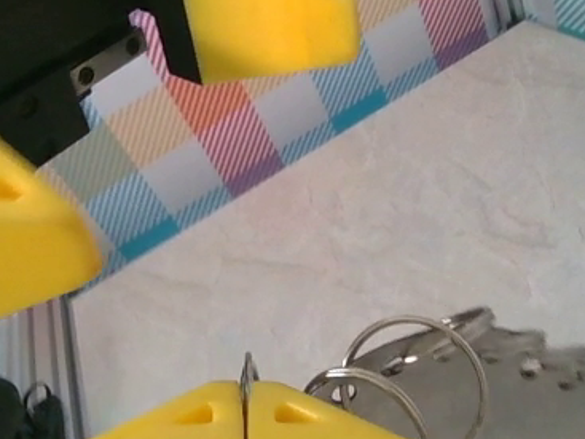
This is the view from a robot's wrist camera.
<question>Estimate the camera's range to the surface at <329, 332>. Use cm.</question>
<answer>Somewhere near 60.4 centimetres.</answer>
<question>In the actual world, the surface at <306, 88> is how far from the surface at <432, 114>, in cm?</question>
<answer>I'd say 17.3 centimetres.</answer>
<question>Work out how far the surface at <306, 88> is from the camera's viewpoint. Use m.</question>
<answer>About 0.846 metres from the camera.</answer>
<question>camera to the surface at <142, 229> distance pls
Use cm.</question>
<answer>It's roughly 85.9 centimetres from the lens.</answer>
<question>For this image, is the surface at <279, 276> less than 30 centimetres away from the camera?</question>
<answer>No</answer>
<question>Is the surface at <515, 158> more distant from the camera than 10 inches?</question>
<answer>Yes</answer>
